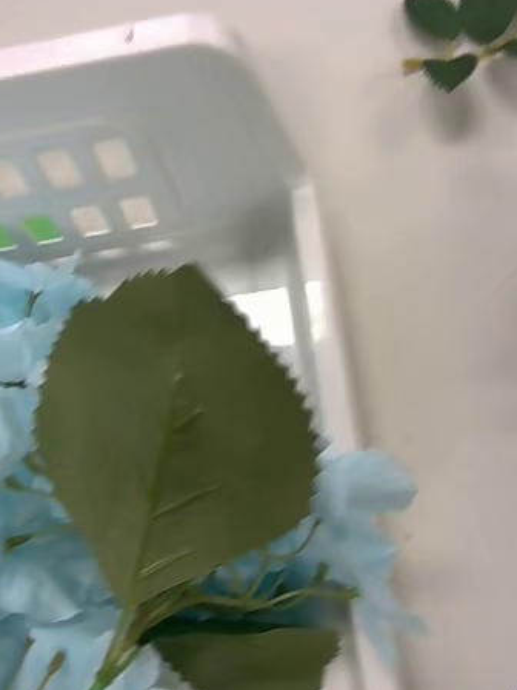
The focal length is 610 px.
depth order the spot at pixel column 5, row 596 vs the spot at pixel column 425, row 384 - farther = the spot at pixel column 425, row 384
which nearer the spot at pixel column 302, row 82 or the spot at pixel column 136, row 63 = the spot at pixel column 136, row 63
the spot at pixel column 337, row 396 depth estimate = 26.7 cm
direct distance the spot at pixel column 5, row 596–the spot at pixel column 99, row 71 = 19.2 cm
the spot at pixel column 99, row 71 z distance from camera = 23.4 cm
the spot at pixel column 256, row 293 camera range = 31.6 cm
